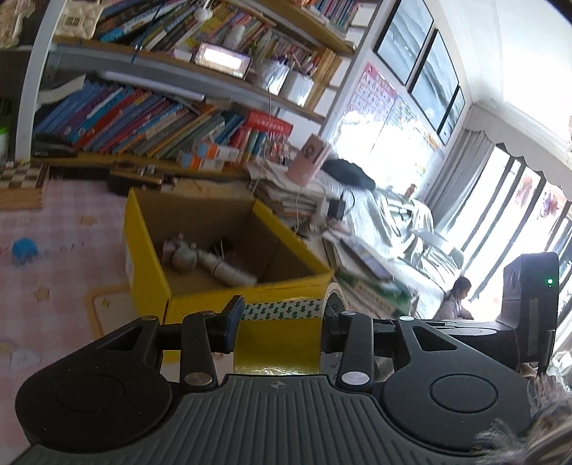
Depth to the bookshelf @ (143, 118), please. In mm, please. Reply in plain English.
The bookshelf @ (143, 118) sits about 613 mm away.
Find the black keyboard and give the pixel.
I don't see a black keyboard.
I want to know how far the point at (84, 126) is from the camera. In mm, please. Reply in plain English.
Maybe 512 mm.
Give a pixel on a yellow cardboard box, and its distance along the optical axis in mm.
(200, 300), 236 mm
